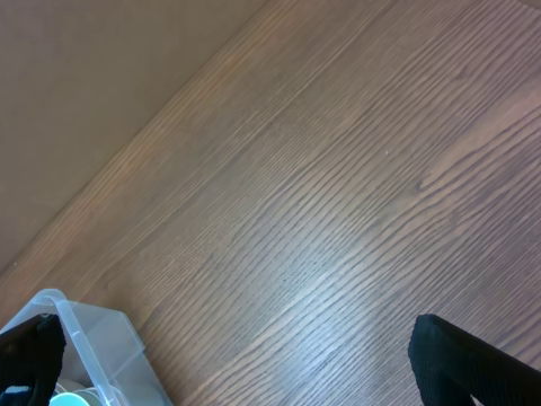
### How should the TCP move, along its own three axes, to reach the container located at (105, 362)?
left: 13.5 centimetres, then down: 24.4 centimetres, then forward: 20.7 centimetres

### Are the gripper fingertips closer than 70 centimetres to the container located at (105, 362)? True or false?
true

